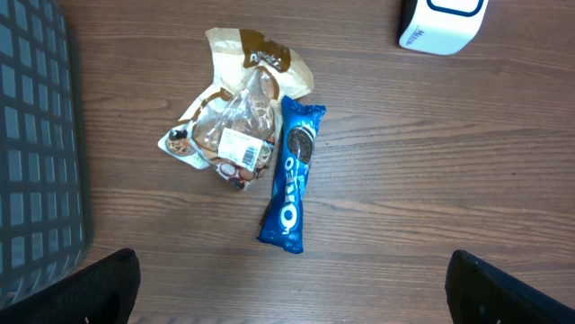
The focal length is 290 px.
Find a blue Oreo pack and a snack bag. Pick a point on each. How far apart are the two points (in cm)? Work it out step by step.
Blue Oreo pack: at (282, 229), depth ≈ 36.0 cm
Snack bag: at (262, 72), depth ≈ 36.7 cm
Difference across the image ≈ 19.6 cm
Depth difference = 36.7 − 36.0 = 0.7 cm
Straight-line distance = √(difference across the image² + depth difference²) = √(19.6² + 0.7²) = 19.6 cm
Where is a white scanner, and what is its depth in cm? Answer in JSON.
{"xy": [442, 22], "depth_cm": 36.8}
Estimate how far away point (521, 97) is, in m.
0.43
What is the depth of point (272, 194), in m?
0.39
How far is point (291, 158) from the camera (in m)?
0.36
